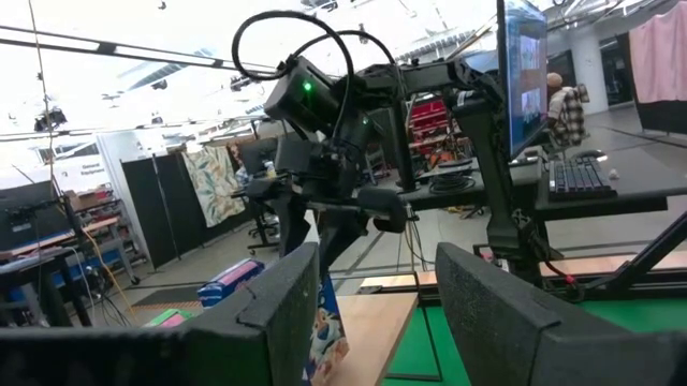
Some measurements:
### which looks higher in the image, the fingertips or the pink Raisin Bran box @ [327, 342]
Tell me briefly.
In the image, the fingertips appear higher than the pink Raisin Bran box @ [327, 342].

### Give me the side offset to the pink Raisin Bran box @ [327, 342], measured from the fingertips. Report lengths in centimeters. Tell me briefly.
Something like 3.1 centimeters to the left.

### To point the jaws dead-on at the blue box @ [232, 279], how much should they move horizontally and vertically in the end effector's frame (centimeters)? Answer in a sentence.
It's 13.9 centimeters to the left and 16.5 centimeters down in the gripper's frame.

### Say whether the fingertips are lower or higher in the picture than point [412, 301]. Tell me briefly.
In the picture, the fingertips appear higher than point [412, 301].

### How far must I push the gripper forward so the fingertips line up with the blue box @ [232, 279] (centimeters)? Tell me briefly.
About 23.6 centimeters along the axis.

